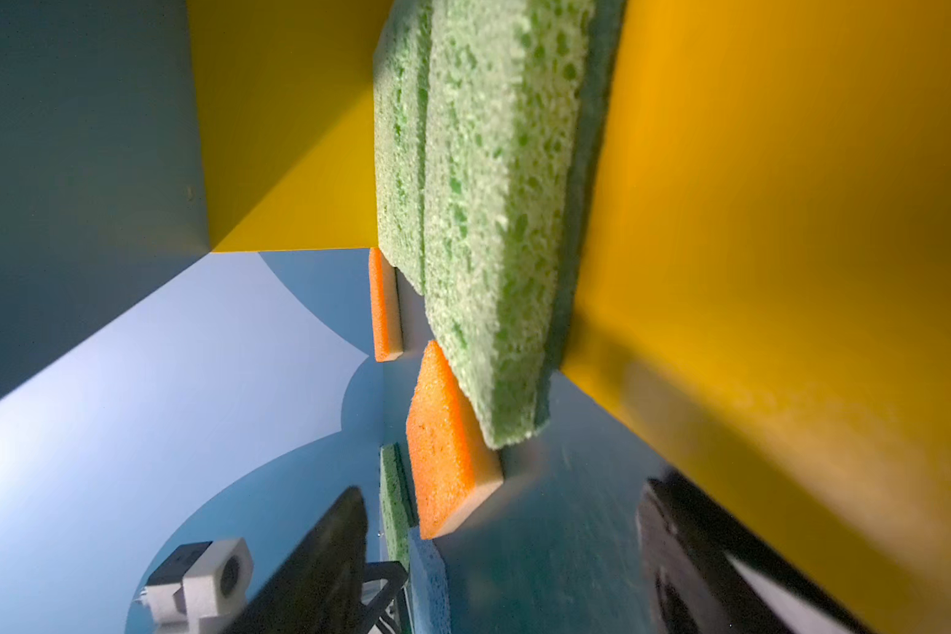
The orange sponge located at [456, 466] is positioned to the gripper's left.
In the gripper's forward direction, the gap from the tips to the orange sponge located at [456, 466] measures 6.5 centimeters.
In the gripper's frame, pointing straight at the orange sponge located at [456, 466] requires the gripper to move down.
